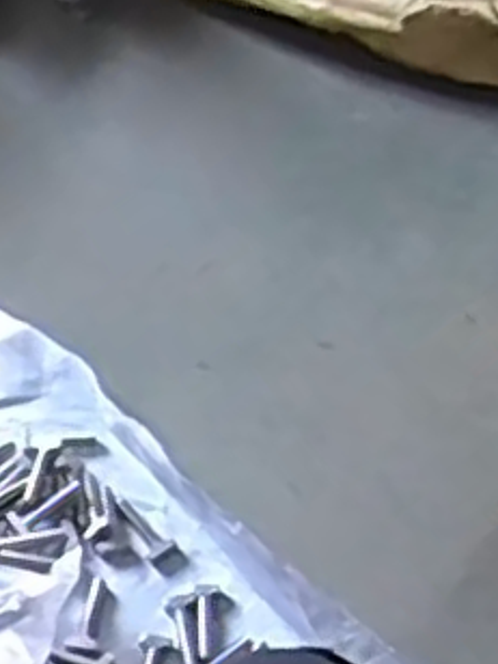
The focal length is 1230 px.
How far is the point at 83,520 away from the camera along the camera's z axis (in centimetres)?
84.9

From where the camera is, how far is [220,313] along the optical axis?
100.3 centimetres

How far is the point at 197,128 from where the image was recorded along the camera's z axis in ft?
3.749

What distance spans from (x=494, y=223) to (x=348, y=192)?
0.146m

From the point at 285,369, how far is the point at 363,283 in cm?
11.1

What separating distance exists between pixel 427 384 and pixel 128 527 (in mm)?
256

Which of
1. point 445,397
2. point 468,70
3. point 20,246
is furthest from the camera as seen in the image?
point 468,70

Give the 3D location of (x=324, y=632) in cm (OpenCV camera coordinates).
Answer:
(4.6, 18.3, 74.3)

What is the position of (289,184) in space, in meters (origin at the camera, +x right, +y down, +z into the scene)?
(0.036, -0.132, 1.112)

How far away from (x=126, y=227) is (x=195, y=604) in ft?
1.232

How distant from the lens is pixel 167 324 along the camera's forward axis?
3.268 ft

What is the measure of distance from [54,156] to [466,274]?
38.1cm

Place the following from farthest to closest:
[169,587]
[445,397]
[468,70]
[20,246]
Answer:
1. [468,70]
2. [20,246]
3. [445,397]
4. [169,587]

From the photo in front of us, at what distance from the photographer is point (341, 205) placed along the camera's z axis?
3.593ft

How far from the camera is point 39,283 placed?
1.031 meters

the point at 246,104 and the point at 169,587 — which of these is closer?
the point at 169,587

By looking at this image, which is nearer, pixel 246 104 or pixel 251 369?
pixel 251 369

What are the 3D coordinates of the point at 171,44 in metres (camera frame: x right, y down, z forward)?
(-0.080, -0.296, 1.281)

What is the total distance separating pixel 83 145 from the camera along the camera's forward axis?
1118 mm

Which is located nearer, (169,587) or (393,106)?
(169,587)

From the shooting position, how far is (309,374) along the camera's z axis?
96.3 centimetres

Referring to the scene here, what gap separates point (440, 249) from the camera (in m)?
1.040

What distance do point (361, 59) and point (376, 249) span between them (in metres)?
0.254
